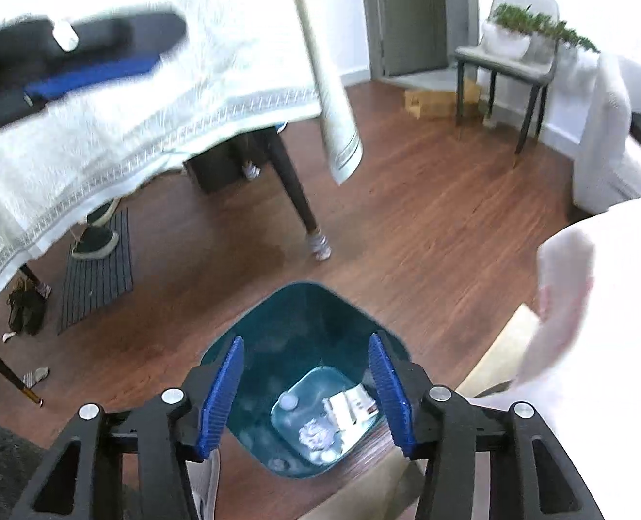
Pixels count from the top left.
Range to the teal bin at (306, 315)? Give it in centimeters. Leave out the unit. 47.9
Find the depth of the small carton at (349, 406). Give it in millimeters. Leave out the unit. 543
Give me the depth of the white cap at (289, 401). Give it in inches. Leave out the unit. 22.2
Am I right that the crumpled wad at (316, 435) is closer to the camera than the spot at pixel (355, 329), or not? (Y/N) N
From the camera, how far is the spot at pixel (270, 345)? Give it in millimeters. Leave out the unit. 478
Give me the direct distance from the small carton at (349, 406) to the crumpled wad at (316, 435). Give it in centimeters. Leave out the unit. 8.9
